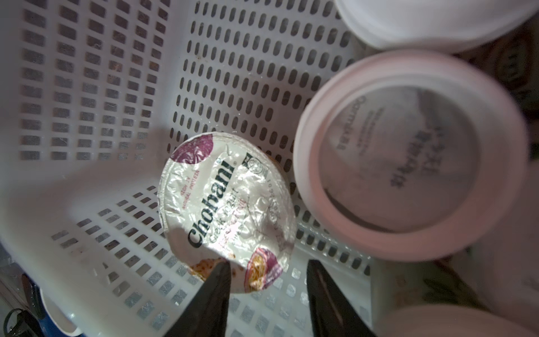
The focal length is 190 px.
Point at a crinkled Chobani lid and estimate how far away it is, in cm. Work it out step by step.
Pixel: (227, 201)
Opposite edges: (201, 133), (251, 291)
Apparent span = sqrt((251 - 201)**2 + (291 - 133)**2) = 166 px
Real span ~ 9.4 cm
Depth = focal length * real span / apparent span = 190 * 9.4 / 166 = 10.8 cm
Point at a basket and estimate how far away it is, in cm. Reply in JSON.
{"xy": [87, 204], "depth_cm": 15.5}
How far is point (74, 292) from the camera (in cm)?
10.8
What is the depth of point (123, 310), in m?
0.11
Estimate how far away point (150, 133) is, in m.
0.19
